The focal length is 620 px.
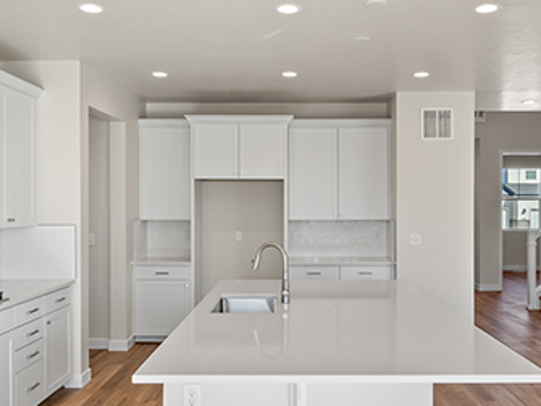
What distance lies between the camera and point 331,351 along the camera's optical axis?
2265mm

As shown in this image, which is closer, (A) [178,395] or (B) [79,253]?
(A) [178,395]

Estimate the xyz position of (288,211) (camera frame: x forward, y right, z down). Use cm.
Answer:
(618, 19, 8)

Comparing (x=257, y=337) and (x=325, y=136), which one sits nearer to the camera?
(x=257, y=337)

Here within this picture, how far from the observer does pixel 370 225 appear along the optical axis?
6601mm

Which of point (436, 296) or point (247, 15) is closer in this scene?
point (247, 15)

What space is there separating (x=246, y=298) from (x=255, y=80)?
8.15 feet

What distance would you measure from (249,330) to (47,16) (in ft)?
7.57

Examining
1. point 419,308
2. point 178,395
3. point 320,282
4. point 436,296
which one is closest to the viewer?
point 178,395

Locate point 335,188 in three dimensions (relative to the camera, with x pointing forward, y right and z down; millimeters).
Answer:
(6330, 672, -147)

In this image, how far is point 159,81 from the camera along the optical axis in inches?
222

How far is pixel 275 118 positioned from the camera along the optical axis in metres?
6.11

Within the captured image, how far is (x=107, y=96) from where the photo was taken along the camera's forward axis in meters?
5.52

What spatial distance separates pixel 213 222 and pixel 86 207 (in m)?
1.94

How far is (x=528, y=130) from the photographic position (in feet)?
33.3

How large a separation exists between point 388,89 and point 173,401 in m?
4.22

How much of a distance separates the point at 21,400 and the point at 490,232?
8195mm

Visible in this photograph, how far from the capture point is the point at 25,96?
4600 millimetres

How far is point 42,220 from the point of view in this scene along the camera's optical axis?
15.9 ft

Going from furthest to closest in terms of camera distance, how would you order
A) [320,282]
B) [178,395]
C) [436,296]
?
[436,296]
[320,282]
[178,395]

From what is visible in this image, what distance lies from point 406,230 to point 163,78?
2657 millimetres

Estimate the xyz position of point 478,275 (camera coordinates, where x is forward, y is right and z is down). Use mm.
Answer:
(10171, 3478, 1211)

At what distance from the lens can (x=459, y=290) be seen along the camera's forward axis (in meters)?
5.94
